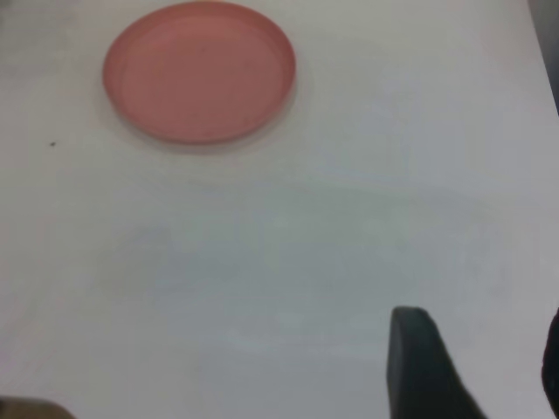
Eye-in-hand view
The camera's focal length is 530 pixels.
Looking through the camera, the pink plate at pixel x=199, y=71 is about 58.9 cm away.
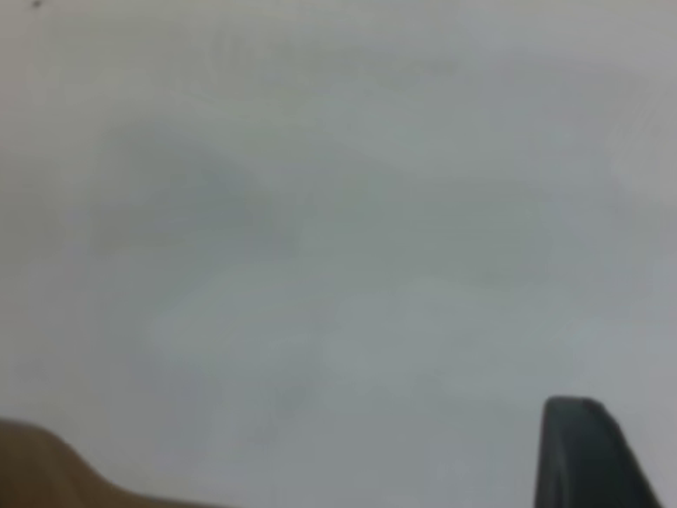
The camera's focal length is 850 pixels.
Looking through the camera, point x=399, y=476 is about 40.9 cm away.
